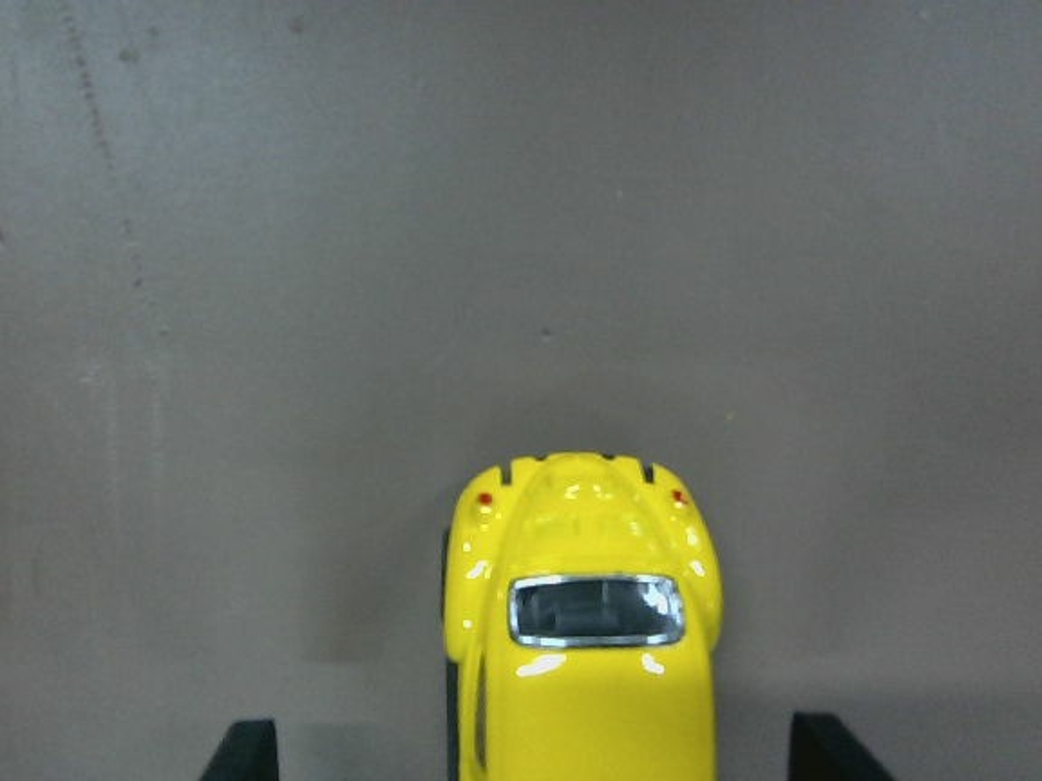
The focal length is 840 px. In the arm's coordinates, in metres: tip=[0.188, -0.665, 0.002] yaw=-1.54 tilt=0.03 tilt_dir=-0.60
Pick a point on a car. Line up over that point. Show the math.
Car: at (585, 601)
Spot straight below the gripper: (530, 742)
Gap right in the picture: about 0.007 m
Gap up in the picture: about 0.035 m
Picture right, in the arm's axes = (cos(yaw), sin(yaw)) = (cos(-1.54), sin(-1.54)) = (0.031, -1.000)
Picture up, in the arm's axes = (-sin(yaw), cos(yaw)) = (1.000, 0.031)
Move = gap right * picture right + gap up * picture up = 0.007 * (0.031, -1.000) + 0.035 * (1.000, 0.031) = (0.035, -0.006) m
Target = tip + move = (0.188, -0.665) + (0.035, -0.006) = (0.223, -0.671) m
Distance to move = sqrt(0.035^2 + (-0.006)^2) = 0.036 m
Already lined up (within 0.02 m)? 0.036 >= 0.02, so no
